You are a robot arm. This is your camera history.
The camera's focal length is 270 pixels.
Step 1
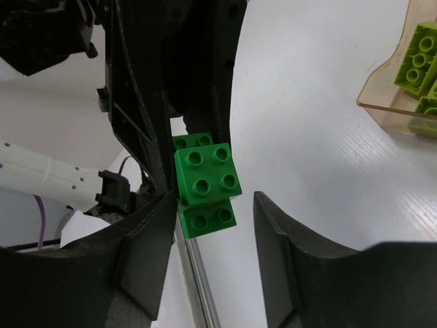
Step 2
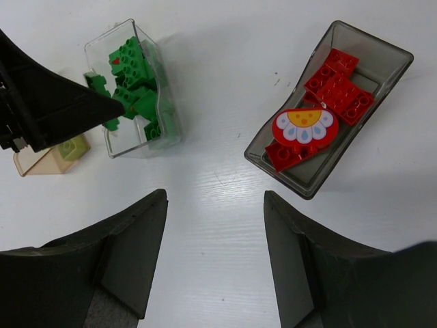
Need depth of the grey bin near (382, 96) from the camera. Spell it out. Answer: Twenty-four centimetres
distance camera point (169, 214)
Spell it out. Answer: Thirty-seven centimetres
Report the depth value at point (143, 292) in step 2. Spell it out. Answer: Eleven centimetres
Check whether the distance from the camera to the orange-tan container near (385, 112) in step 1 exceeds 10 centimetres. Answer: Yes
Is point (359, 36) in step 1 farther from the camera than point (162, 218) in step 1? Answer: Yes
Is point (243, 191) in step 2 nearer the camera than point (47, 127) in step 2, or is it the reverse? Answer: Point (47, 127) in step 2
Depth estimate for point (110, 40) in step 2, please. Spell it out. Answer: Thirty-six centimetres
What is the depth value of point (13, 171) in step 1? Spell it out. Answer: Thirty-seven centimetres
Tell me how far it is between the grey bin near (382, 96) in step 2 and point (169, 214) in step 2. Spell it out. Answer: Twenty-nine centimetres
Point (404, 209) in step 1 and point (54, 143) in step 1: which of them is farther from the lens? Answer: Point (54, 143) in step 1
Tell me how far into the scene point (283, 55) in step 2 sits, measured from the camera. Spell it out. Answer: Thirty-three centimetres
